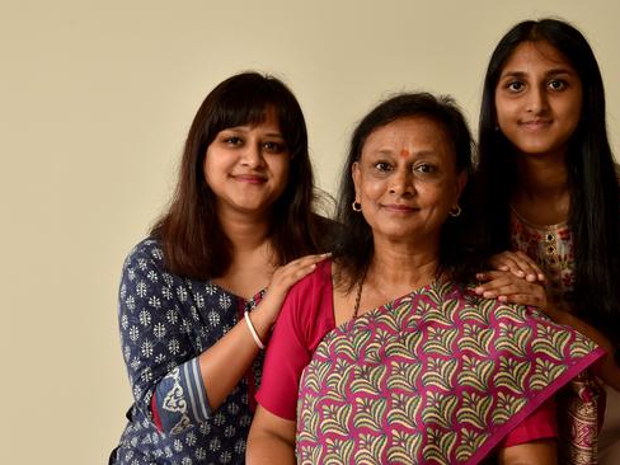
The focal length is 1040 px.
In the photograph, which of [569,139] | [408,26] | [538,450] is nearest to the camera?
[538,450]

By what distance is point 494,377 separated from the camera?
2.02 m

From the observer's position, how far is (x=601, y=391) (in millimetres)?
2176

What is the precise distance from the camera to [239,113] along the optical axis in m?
2.48

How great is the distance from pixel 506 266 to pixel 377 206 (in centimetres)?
32

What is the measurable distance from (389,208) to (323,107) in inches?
64.5

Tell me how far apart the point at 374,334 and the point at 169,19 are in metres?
2.03

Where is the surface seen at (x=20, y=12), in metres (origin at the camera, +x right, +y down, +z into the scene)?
(-1.05, -0.80, 3.81)

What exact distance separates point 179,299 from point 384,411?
69cm

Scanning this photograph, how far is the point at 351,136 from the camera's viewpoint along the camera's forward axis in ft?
7.47

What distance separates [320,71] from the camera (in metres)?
3.68

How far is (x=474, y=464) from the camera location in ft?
6.63

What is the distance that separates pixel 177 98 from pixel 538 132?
1762 mm

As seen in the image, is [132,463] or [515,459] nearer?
[515,459]

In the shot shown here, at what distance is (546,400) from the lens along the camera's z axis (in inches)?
80.4

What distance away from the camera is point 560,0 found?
3527 mm

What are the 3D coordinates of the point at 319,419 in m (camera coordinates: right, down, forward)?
(0.02, 0.37, 2.07)

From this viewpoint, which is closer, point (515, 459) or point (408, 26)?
point (515, 459)

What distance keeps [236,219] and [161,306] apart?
0.28 metres

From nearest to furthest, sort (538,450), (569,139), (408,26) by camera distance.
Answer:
(538,450) → (569,139) → (408,26)

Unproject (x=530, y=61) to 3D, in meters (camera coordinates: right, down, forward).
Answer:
(0.50, -0.39, 2.36)

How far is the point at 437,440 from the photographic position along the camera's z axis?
201 cm

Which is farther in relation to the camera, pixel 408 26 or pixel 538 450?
pixel 408 26
